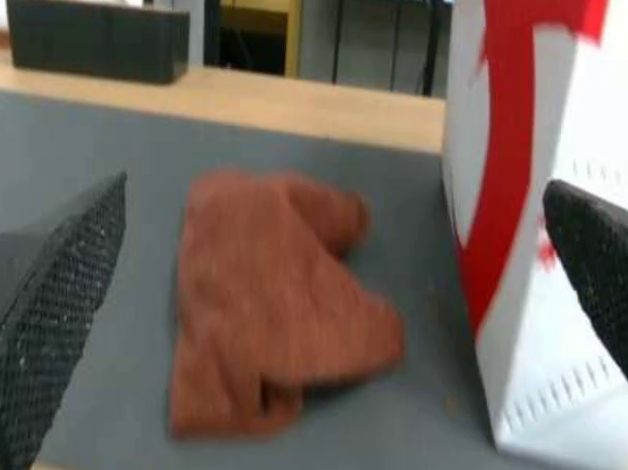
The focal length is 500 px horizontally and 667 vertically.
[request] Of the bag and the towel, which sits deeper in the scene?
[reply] towel
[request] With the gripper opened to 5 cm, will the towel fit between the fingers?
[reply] No
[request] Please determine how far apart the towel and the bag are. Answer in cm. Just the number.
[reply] 14.7
